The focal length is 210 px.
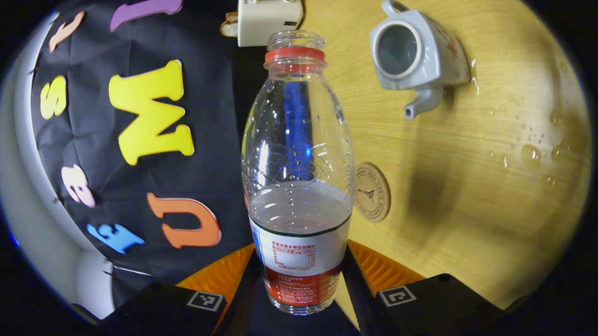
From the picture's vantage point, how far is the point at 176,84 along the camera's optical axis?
0.526 meters

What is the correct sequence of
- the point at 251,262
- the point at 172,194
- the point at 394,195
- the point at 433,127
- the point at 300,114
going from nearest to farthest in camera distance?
the point at 300,114, the point at 251,262, the point at 433,127, the point at 394,195, the point at 172,194

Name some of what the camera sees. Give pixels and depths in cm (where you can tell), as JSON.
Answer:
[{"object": "water bottle", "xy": [297, 169]}, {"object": "round coaster", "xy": [373, 191], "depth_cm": 25.2}]

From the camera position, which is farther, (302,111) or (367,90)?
(367,90)

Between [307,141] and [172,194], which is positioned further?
[172,194]

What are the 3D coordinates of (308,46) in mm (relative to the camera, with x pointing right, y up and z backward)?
(5, 72, -87)

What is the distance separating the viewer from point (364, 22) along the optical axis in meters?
0.178

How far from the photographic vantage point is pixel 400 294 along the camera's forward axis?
63mm

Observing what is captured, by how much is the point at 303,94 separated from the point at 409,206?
18.0 cm

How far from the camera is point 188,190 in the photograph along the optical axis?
0.632 metres

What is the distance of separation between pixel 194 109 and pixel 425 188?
0.658 meters

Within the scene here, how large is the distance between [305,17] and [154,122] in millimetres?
587

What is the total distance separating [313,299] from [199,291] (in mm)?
78

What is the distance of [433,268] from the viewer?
158 mm

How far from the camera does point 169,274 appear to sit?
0.714 meters

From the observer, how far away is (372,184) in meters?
0.253

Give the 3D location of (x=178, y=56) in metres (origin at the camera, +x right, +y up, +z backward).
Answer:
(-0.417, 0.430, -0.500)

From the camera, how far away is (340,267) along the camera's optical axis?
119mm
